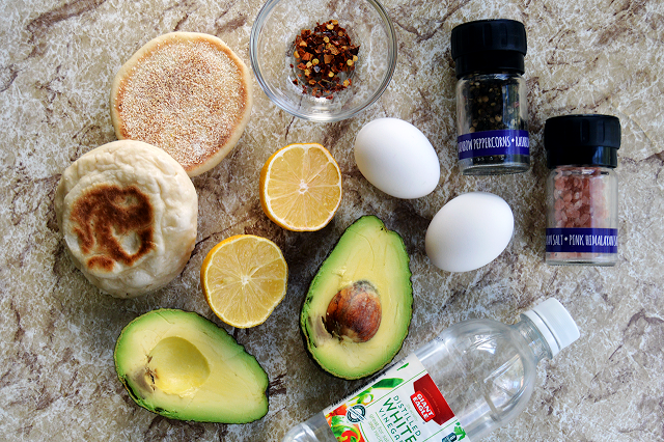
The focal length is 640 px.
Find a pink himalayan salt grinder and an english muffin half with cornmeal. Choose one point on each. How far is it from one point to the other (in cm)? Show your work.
Pink himalayan salt grinder: pixel (582, 190), depth ≈ 41.0 cm
English muffin half with cornmeal: pixel (128, 217), depth ≈ 39.1 cm
Offset across the image ≈ 28.5 cm
Depth offset = 41.0 - 39.1 = 1.9 cm
Total distance = √(offset across the image² + depth offset²) = √(28.5² + 1.9²) = 28.6 cm
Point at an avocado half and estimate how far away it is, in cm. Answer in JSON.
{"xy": [360, 301], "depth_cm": 37.8}
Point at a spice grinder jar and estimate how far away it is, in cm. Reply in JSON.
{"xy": [491, 97], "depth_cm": 40.5}
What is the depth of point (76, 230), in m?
0.39
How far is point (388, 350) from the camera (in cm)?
39.1
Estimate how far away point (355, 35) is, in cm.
43.4
